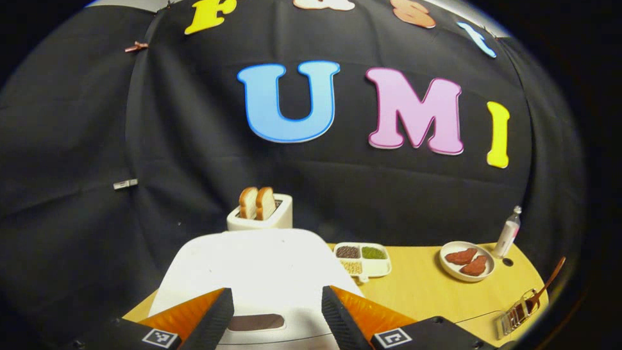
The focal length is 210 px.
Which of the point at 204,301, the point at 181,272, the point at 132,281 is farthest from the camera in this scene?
the point at 132,281

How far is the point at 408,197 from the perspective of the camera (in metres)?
0.63

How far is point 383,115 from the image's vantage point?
596mm

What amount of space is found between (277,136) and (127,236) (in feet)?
2.49

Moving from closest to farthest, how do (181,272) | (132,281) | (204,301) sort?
1. (204,301)
2. (181,272)
3. (132,281)

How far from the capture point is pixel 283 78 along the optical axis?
1.942ft

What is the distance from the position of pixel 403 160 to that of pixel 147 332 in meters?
0.70

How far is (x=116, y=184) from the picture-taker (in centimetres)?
52.2

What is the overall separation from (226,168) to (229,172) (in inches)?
0.68

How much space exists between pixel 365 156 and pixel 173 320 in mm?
633

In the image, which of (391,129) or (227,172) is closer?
(391,129)

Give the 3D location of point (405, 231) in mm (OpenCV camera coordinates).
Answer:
(345, 211, 651)

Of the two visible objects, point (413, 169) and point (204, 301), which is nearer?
point (204, 301)

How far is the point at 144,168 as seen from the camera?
63.1 cm

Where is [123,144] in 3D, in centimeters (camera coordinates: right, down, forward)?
(-73.4, -17.2, 56.1)

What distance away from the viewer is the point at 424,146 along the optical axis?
59.4cm

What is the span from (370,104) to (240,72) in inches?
17.27

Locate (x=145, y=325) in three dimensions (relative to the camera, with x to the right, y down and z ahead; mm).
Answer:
(-77, 83, 48)

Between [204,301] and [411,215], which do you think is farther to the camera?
[411,215]

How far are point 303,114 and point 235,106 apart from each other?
229mm

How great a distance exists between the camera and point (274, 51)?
56.9 cm

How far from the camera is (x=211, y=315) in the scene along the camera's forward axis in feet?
0.27

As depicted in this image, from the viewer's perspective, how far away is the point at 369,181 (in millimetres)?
641
